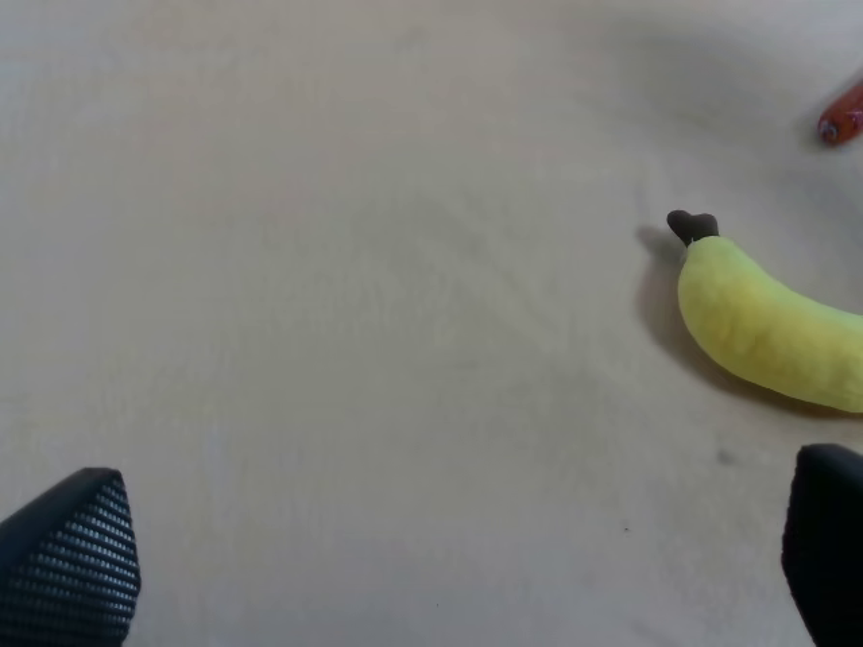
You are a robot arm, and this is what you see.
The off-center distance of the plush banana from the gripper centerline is 0.167 meters to the right.
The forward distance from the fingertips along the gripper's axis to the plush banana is 0.251 meters.
